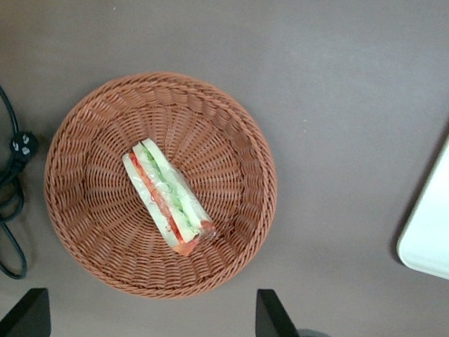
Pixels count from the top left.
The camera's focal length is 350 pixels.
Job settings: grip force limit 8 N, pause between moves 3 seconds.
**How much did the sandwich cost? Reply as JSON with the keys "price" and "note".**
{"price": null, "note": "The photo doesn't show what it cost, so I can't tell."}

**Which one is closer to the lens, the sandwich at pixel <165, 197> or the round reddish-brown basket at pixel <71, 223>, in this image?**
the sandwich

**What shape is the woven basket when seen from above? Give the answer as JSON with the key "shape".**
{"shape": "round"}

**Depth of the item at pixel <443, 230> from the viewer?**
about 48.6 centimetres

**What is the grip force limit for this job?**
8 N

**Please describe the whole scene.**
A woven basket holding a sandwich sits on a plain grey surface. A black cable lies along the left side, and part of a white object with a rounded corner shows at the right. Two dark gripper fingers poke in at the bottom edge.

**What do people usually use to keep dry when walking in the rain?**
An umbrella or raincoat

